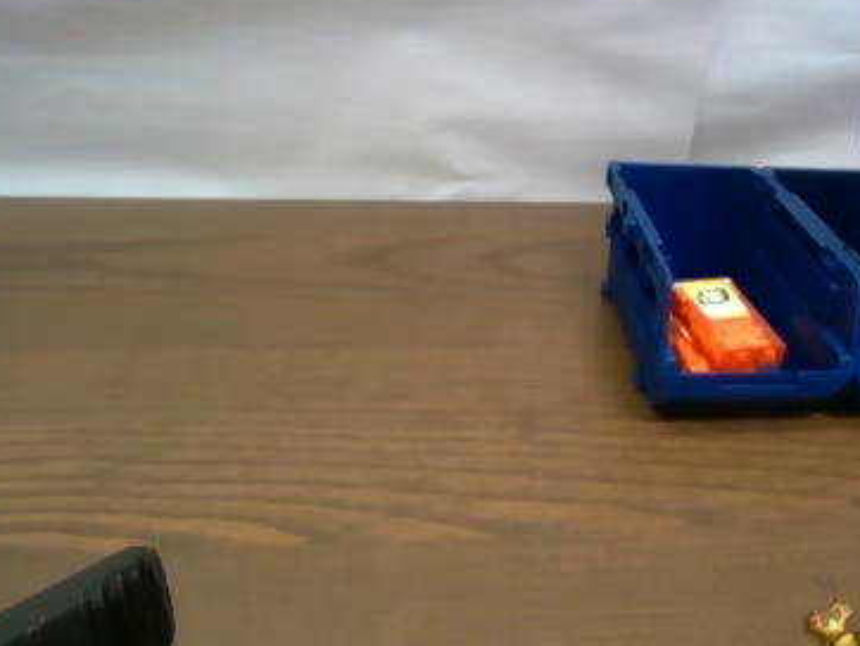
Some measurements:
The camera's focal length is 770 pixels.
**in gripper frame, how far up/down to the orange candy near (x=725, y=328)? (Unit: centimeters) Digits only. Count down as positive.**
10.6

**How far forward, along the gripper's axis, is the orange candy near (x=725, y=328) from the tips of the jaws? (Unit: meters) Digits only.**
0.283

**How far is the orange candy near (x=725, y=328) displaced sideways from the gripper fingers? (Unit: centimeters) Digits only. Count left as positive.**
-8.3

